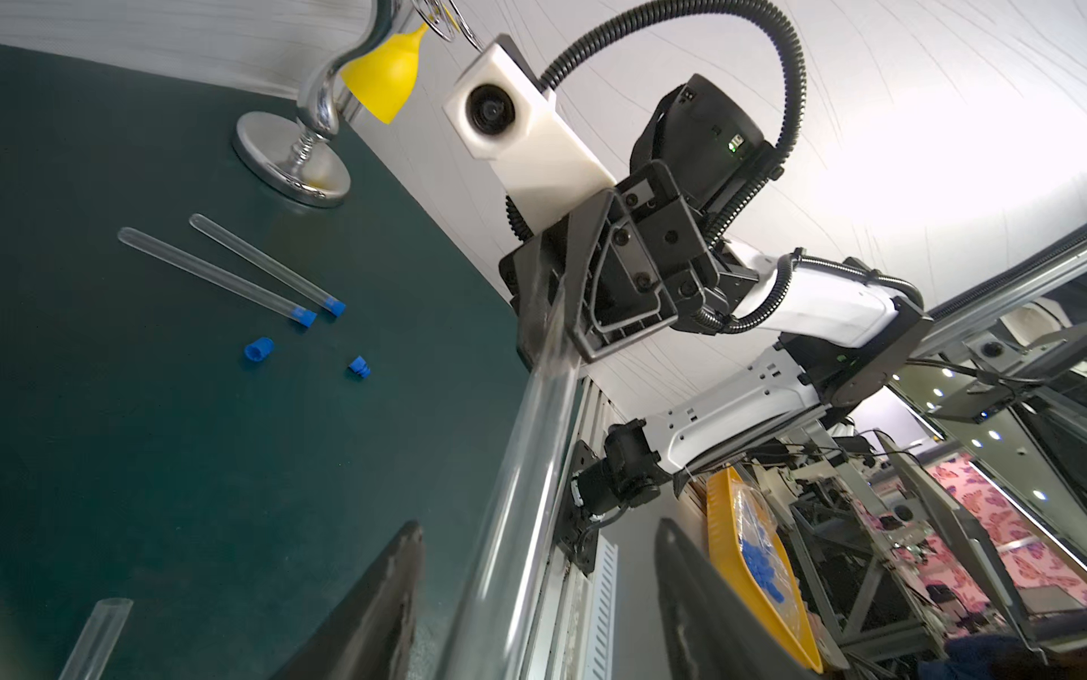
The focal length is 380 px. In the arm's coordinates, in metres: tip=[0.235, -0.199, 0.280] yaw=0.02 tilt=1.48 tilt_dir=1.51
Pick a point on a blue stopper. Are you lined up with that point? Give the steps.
Blue stopper: pixel (258, 348)
Where the gripper would land if lowered vertically: below the image
Offset right in the image ~ -0.109 m
Offset up in the image ~ 0.228 m
Image right, in the arm's axes = (cos(yaw), sin(yaw)) = (cos(0.02), sin(0.02)) = (1.000, 0.020)
Image up, in the arm's axes = (-sin(yaw), cos(yaw)) = (-0.020, 1.000)
Move = offset right * image right + offset up * image up = -0.109 * (1.000, 0.020) + 0.228 * (-0.020, 1.000) = (-0.114, 0.226) m
Target = tip + move = (0.235, -0.199) + (-0.114, 0.226) = (0.121, 0.027) m
Distance to move = sqrt((-0.114)**2 + 0.226**2) = 0.253 m
Lined up (within 0.02 m)? 0.253 >= 0.02, so no
